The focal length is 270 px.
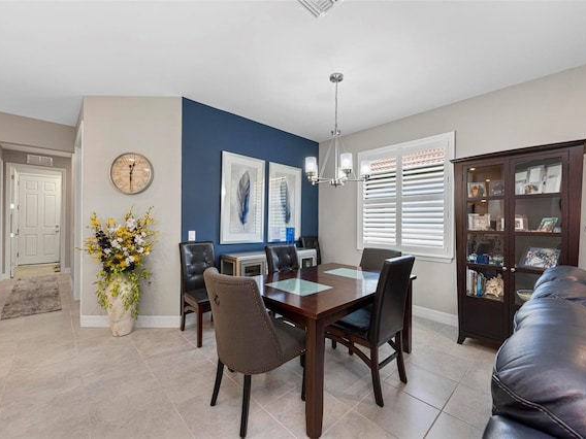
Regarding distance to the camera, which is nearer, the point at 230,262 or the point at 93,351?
the point at 93,351

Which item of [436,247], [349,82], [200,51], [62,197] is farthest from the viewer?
[62,197]

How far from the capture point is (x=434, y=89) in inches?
112

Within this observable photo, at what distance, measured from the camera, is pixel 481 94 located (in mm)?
2940

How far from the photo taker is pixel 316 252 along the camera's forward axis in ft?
14.4

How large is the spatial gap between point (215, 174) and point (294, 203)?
4.71ft

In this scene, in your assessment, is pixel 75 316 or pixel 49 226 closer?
pixel 75 316

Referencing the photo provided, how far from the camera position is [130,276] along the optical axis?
3016mm

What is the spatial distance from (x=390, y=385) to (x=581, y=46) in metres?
3.18

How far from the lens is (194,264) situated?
320 cm

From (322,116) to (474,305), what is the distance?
2.91 meters

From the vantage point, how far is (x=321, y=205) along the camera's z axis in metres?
4.81

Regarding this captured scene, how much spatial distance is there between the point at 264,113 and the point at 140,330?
10.1ft

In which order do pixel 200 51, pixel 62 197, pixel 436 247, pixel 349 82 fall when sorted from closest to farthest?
pixel 200 51, pixel 349 82, pixel 436 247, pixel 62 197

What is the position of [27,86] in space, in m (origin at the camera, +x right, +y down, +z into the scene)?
(-2.88, -1.45, 3.00)

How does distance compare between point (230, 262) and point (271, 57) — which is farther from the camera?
point (230, 262)

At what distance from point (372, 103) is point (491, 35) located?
133cm

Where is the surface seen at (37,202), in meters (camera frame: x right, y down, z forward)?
(-6.29, -0.42, 6.81)

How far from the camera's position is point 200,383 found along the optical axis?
210 centimetres

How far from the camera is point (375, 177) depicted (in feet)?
13.1

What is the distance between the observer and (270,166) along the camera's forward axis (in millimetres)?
4136

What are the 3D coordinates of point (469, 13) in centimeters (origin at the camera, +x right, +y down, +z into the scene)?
(124, -144, 182)

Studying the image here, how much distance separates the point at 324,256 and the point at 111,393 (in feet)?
11.1
